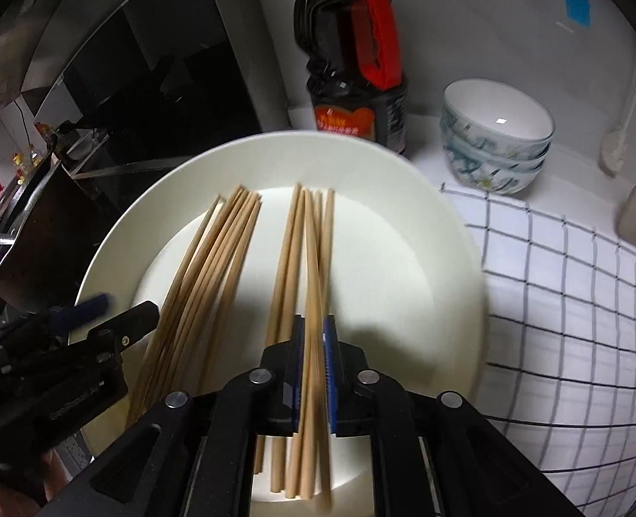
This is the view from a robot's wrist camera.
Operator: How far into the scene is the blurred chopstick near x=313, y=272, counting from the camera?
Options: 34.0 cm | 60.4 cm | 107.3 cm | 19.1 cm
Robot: 19.1 cm
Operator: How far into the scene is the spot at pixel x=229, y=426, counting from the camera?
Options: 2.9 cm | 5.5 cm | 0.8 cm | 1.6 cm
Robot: 5.5 cm
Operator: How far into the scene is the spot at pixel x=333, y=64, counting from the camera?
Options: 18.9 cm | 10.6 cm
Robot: 18.9 cm
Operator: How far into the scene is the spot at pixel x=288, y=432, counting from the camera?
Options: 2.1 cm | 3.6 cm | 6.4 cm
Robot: 6.4 cm
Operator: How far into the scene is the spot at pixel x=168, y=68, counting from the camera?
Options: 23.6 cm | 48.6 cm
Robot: 23.6 cm
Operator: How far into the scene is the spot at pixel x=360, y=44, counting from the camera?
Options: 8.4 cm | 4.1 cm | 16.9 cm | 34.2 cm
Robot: 16.9 cm
